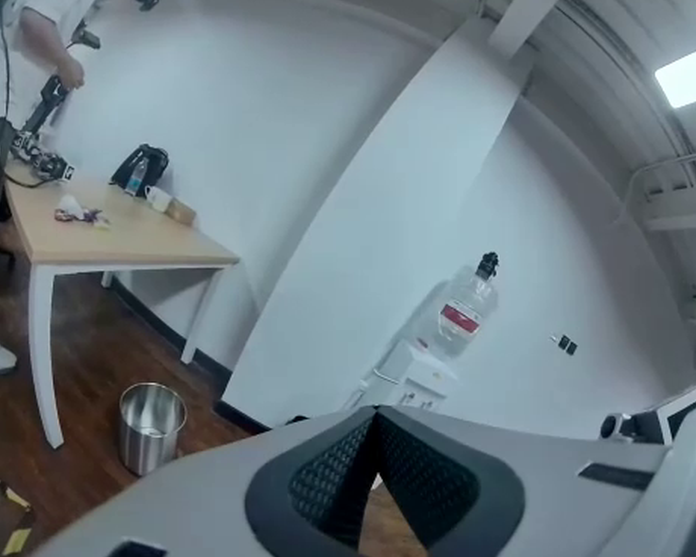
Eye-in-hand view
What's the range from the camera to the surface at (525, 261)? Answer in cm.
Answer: The camera is 118.1 centimeters from the surface at (525, 261).
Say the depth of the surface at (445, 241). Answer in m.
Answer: I'd estimate 1.205 meters.
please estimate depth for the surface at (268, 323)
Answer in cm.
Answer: It's roughly 103.5 centimeters from the lens.
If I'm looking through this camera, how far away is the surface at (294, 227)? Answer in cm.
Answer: I'd estimate 125.6 centimeters.
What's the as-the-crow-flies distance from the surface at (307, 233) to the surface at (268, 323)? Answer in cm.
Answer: Around 44.7 centimeters.
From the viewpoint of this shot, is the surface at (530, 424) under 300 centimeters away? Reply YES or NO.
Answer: YES
